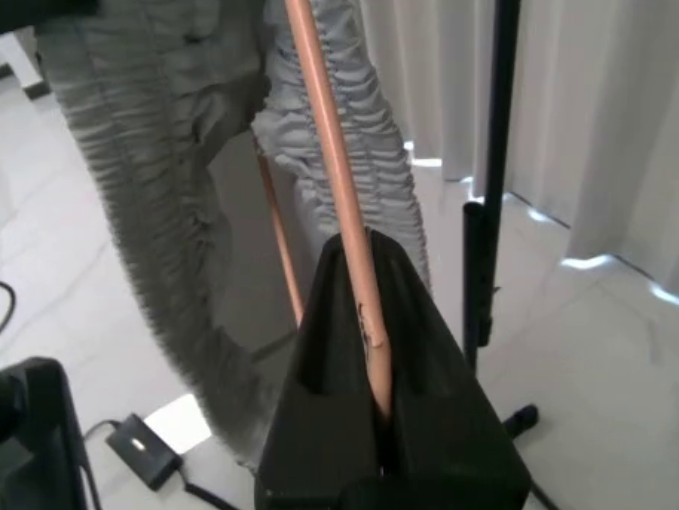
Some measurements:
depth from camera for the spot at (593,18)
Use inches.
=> Approximately 41.1 inches
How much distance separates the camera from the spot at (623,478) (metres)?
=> Approximately 0.998 metres
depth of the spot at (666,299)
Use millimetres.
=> Approximately 1265 millimetres
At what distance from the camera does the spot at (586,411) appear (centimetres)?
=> Approximately 110.5 centimetres
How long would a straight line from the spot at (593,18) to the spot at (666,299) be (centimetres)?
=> Approximately 72.6 centimetres
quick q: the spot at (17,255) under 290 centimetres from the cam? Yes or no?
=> Yes
